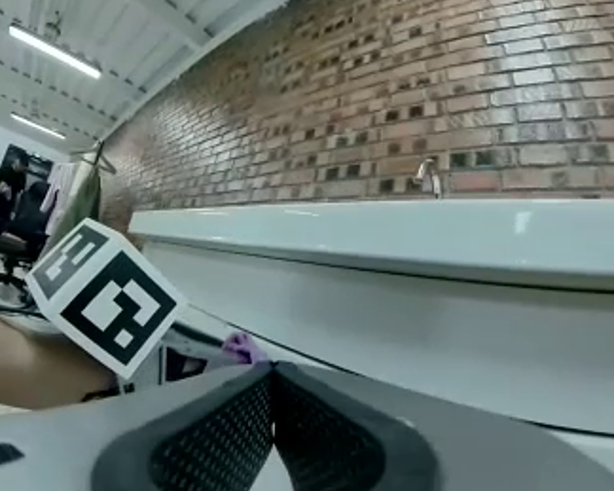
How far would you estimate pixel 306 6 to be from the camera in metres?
1.34

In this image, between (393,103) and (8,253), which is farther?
(8,253)

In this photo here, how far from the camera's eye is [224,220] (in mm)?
344

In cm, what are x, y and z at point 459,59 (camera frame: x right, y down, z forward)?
(49.0, -56.4, 74.6)

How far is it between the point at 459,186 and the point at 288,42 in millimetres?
1227

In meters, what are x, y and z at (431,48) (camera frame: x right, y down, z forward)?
(0.436, -0.652, 0.815)

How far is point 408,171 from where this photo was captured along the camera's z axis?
0.78m

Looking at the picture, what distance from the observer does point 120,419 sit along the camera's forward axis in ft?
0.20

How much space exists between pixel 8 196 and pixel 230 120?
2.62m

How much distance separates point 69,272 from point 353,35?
1.33 metres

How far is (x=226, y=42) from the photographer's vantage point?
1.85 metres

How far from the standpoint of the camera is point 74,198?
5.663 feet

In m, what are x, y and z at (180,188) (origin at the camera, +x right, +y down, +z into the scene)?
(-0.747, -0.335, 1.578)

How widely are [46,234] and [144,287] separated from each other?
307.6 cm

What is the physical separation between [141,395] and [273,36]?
1.87m

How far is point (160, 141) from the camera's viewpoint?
2.08m

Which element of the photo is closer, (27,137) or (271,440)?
(271,440)

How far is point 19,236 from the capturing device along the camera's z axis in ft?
6.38

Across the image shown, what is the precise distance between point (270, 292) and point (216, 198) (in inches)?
42.80

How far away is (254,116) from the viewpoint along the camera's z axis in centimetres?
130.7

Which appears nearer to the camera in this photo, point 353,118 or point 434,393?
point 434,393

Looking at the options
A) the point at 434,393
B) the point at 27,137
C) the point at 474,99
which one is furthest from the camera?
the point at 27,137

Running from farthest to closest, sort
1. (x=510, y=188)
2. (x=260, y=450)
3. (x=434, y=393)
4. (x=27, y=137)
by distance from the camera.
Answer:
1. (x=27, y=137)
2. (x=510, y=188)
3. (x=434, y=393)
4. (x=260, y=450)
